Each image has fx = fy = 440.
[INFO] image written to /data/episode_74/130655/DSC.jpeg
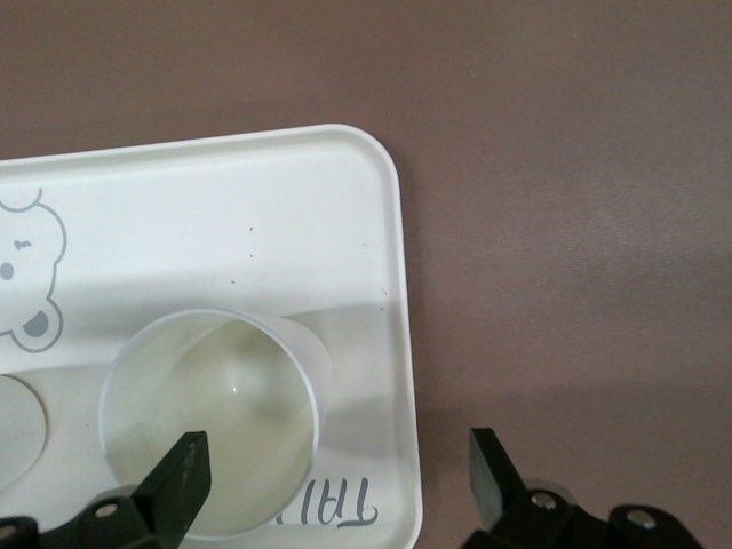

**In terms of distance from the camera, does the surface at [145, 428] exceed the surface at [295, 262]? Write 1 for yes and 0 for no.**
0

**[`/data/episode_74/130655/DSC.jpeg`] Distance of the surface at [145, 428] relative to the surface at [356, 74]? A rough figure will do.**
about 19 cm

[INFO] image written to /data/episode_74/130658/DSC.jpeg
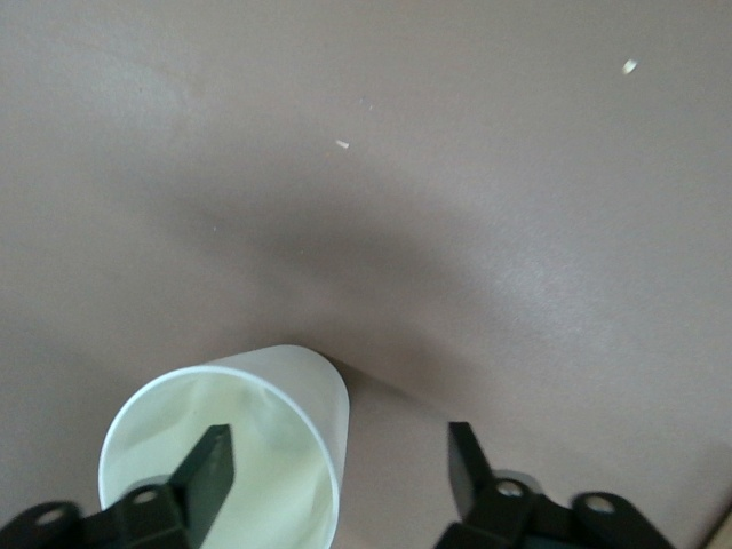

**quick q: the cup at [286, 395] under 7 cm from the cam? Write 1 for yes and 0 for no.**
0

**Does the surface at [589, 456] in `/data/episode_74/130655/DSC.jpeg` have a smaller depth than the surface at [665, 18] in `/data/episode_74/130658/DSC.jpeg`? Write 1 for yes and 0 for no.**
0

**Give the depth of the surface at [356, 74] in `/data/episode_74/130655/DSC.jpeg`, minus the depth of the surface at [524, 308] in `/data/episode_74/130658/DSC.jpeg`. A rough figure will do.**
3 cm

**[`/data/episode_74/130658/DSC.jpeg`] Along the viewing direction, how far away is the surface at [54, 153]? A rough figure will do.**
about 22 cm

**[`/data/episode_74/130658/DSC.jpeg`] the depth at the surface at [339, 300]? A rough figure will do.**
about 20 cm

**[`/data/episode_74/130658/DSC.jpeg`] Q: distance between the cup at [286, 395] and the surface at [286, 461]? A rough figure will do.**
about 9 cm

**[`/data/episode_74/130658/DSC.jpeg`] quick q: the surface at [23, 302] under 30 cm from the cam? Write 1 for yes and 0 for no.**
1

